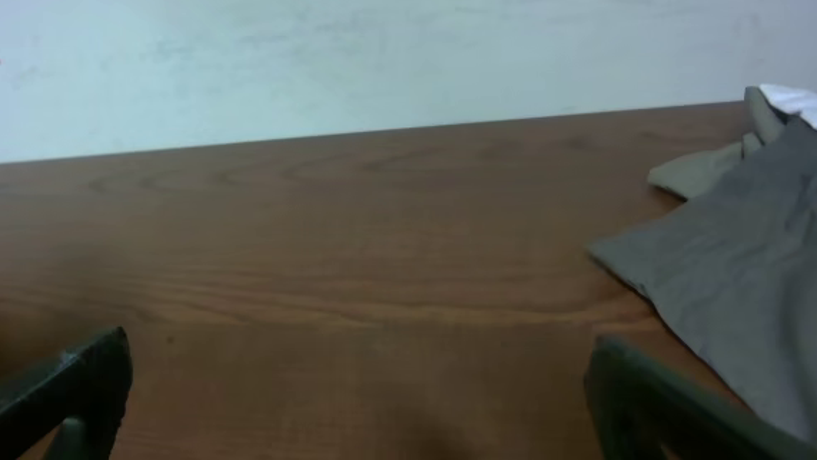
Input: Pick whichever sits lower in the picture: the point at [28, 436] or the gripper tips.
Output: The point at [28, 436]
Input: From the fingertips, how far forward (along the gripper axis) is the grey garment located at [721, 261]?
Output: Roughly 0.196m
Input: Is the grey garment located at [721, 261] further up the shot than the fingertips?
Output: Yes
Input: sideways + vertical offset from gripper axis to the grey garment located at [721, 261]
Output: Right: 0.245m, then down: 0.096m
